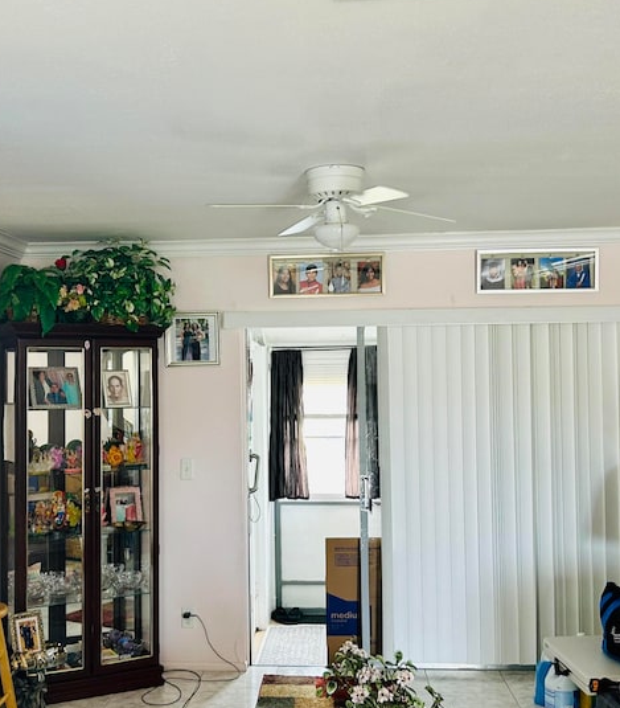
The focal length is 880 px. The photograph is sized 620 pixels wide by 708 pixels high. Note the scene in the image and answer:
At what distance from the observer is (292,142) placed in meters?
3.15

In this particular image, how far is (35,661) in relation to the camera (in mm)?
4282

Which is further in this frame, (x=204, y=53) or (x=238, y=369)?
(x=238, y=369)

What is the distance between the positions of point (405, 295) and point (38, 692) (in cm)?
282

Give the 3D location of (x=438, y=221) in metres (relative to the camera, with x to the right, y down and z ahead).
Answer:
(0.68, -0.70, 4.64)

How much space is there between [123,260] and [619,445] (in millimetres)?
2930

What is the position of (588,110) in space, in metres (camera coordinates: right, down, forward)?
(0.90, -0.78, 2.83)

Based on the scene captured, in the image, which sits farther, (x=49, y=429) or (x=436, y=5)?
(x=49, y=429)

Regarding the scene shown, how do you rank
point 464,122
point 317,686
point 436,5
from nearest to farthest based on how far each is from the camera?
point 436,5, point 464,122, point 317,686

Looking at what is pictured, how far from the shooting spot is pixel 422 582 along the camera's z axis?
4986 mm

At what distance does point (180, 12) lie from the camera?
2.07 meters

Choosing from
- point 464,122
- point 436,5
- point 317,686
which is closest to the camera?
point 436,5

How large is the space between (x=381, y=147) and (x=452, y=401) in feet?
6.98

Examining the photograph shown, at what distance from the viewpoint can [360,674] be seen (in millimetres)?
2783

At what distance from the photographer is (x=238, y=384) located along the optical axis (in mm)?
5128

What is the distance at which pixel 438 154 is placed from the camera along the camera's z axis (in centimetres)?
335

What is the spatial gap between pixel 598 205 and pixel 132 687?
11.4 feet

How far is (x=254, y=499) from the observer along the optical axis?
600 centimetres

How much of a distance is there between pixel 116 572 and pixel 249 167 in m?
2.48

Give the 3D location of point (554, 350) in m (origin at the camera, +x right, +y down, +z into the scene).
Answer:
(1.39, -0.02, 4.99)

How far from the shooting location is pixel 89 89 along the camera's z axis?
8.45ft

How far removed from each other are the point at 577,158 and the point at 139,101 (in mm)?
1721
